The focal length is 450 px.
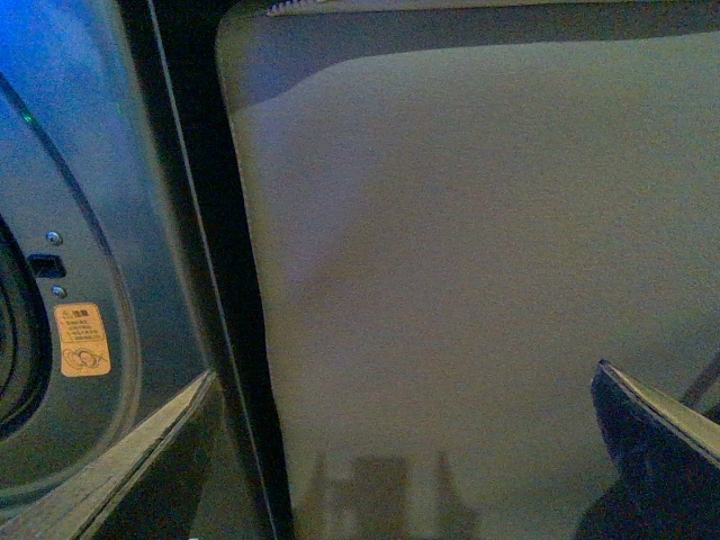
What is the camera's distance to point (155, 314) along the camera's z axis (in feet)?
0.784

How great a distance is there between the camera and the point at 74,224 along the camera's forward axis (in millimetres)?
217

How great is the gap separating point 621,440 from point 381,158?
142mm

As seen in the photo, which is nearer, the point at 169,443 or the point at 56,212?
the point at 169,443

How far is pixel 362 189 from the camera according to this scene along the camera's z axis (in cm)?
20.3

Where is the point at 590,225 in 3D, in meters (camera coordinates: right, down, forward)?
(0.108, -0.023, 0.209)

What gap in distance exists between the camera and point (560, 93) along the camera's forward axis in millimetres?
178

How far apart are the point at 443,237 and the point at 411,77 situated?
0.247 feet

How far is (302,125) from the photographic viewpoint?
18.9cm

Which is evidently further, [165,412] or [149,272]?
[149,272]

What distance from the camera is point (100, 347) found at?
25.5 centimetres

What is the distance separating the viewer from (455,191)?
203 mm

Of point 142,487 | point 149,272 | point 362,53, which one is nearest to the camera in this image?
point 142,487

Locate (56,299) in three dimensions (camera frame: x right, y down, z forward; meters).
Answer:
(-0.165, 0.013, 0.242)

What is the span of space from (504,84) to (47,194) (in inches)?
8.30

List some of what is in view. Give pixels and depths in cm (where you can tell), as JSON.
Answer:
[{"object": "black vertical strip", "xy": [219, 293]}, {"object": "beige panel", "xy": [473, 249], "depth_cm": 21.9}]

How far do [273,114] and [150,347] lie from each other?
0.149 metres

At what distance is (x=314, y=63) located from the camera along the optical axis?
6.91 inches
